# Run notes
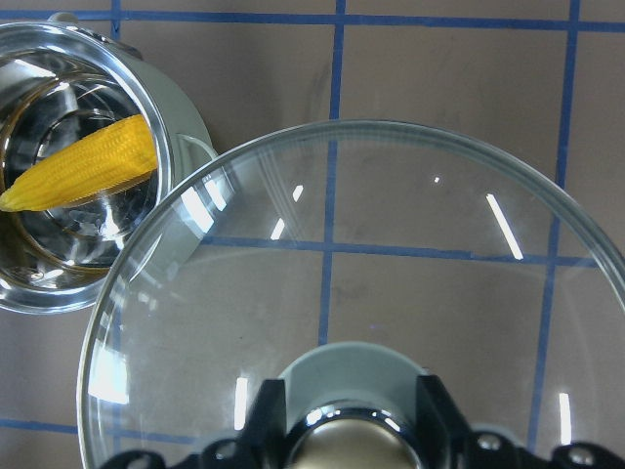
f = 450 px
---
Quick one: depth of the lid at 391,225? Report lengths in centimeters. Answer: 46.2
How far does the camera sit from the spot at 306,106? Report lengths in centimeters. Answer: 47.9
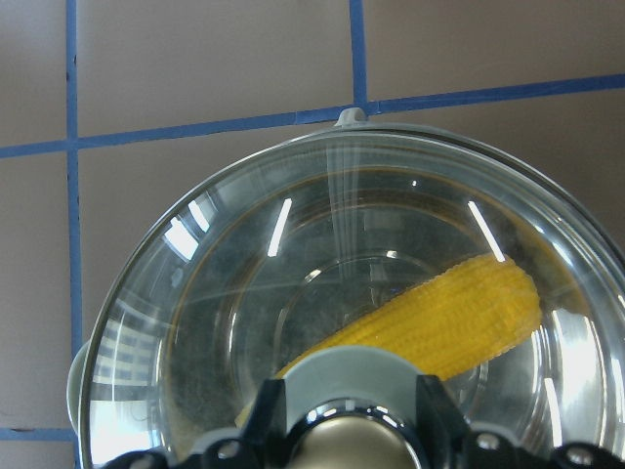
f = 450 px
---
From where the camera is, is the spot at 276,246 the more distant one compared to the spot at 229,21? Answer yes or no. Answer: No
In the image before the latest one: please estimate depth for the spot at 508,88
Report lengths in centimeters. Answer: 46.2
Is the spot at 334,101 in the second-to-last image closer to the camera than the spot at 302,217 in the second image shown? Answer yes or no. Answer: No
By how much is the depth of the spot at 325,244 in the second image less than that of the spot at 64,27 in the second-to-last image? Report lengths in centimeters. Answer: 7.9
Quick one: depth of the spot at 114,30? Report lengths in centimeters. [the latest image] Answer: 38.0
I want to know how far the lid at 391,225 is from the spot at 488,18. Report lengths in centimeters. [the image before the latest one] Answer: 23.2
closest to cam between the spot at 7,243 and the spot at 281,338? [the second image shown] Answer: spot at 281,338
